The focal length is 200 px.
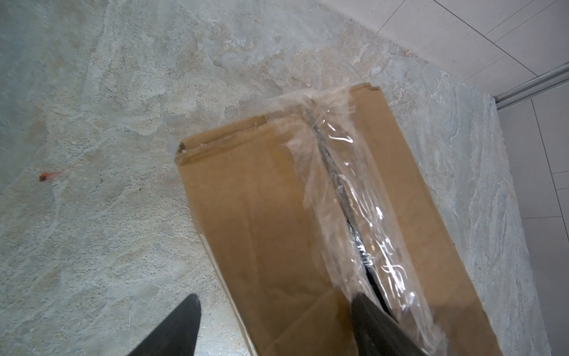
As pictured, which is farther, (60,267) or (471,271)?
(471,271)

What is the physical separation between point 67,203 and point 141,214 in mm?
60

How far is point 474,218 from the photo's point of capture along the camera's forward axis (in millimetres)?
412

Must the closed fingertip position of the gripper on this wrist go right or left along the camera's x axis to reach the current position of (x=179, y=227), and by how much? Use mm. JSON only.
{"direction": "left", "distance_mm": 101}

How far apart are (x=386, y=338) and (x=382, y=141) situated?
3.84 inches

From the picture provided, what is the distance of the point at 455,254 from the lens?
0.119 m

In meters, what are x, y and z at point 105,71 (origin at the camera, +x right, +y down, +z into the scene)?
(-0.184, -0.120, 0.215)

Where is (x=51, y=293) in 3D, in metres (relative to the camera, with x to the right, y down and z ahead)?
(-0.190, 0.082, 0.167)

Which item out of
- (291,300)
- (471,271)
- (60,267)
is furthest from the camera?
(471,271)

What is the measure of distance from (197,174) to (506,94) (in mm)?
872

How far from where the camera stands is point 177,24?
25.6 cm

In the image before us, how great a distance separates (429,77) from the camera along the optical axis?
0.452 meters

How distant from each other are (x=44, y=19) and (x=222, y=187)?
11.62 inches

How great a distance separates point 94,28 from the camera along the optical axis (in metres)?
0.220

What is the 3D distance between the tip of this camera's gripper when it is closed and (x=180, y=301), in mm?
151

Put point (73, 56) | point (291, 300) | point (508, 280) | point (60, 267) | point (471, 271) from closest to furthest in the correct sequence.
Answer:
point (291, 300), point (60, 267), point (73, 56), point (471, 271), point (508, 280)

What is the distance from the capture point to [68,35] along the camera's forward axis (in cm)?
20.9

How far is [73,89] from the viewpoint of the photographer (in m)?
0.201

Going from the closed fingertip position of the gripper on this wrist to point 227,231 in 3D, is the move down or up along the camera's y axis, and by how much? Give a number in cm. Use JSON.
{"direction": "up", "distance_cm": 3.5}

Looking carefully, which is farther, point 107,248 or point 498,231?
point 498,231

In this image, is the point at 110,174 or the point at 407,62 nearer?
the point at 110,174

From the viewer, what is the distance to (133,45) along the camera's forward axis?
231 millimetres

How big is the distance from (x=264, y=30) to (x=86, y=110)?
0.253 metres

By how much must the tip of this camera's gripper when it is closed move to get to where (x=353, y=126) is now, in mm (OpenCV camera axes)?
(46, -85, 21)

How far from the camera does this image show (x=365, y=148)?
114mm

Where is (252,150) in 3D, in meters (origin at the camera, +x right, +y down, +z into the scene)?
(-0.011, -0.017, 0.091)

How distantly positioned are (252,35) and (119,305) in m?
0.350
